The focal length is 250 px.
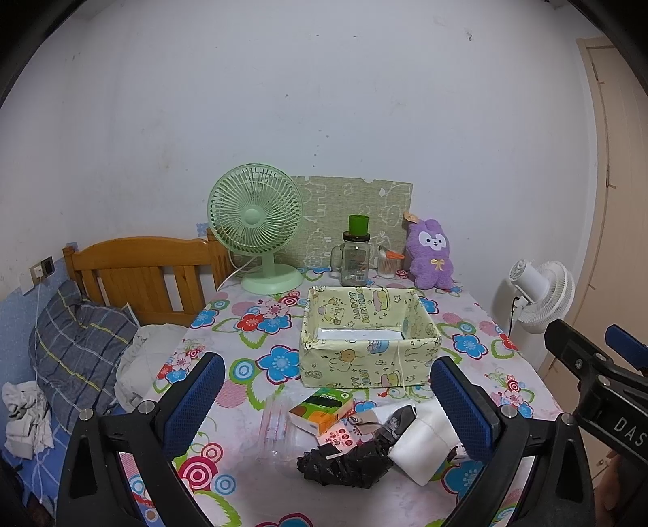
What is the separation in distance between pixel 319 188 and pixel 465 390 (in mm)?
696

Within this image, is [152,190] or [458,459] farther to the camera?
[152,190]

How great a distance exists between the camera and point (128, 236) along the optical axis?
71.1 cm

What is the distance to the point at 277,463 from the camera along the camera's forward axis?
0.237m

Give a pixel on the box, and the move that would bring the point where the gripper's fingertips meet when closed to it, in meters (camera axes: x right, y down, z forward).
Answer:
[367,345], offset (0.052, 0.044, 0.176)

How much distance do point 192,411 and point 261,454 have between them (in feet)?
0.784

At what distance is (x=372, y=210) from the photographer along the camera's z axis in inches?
28.41

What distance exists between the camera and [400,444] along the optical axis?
0.213 m

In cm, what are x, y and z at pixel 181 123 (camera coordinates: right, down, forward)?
(-45.7, -50.4, 56.8)

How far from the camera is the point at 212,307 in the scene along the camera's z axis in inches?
21.85

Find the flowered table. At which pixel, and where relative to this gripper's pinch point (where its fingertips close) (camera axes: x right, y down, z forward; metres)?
(251, 478), offset (-0.086, 0.191, 0.082)

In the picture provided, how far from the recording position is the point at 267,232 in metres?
0.522

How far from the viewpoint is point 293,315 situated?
1.754ft

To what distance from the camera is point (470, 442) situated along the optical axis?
6.4 centimetres

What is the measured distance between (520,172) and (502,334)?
63.4 centimetres

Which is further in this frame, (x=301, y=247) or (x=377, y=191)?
(x=301, y=247)

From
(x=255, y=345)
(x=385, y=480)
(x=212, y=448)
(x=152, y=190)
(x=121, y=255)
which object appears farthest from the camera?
(x=121, y=255)

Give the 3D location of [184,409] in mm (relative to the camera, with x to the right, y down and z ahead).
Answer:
(-49, 43, 68)

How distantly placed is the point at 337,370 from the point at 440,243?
1.700ft
